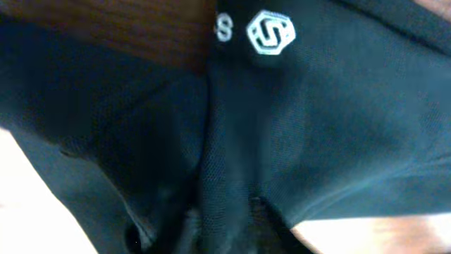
Prompt: Is the white logo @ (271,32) over 1 cm wide? Return a boolean.
Response: true

Prompt: The black garment @ (306,132) won't move. To reach it, does the white logo go up or down in the image?
Response: down

Prompt: Does the black garment @ (306,132) have to shift right or left so it's in the horizontal middle of the photo?
Response: left

